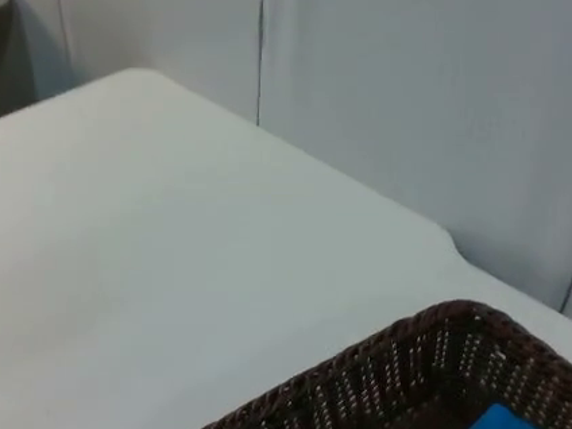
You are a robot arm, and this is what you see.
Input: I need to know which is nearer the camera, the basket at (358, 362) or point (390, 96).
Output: basket at (358, 362)
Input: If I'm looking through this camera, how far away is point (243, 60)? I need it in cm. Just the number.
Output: 93.8
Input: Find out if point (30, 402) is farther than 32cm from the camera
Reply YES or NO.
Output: YES
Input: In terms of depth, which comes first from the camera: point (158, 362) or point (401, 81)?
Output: point (158, 362)
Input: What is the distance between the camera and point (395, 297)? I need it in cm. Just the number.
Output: 75.1
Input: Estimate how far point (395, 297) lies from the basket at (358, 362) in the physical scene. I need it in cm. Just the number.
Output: 17.0
